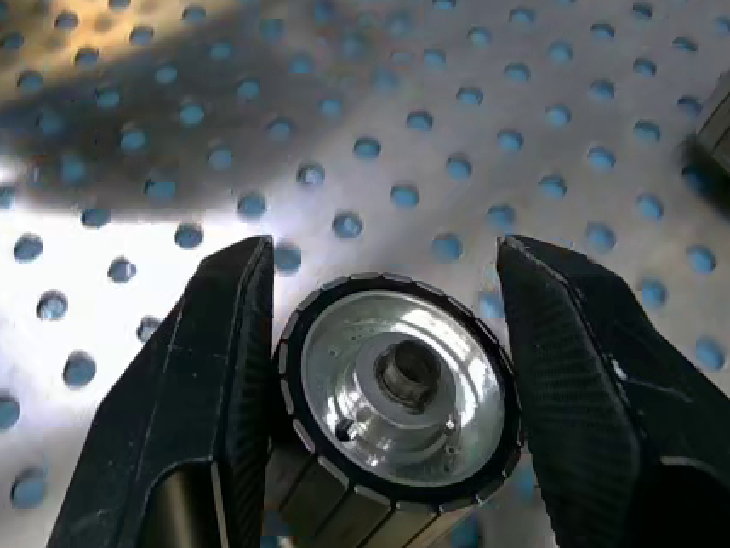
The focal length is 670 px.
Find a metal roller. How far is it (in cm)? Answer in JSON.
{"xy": [400, 402], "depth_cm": 8.4}
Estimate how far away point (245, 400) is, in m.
0.068
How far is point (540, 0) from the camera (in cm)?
18.5
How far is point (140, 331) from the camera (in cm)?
13.2
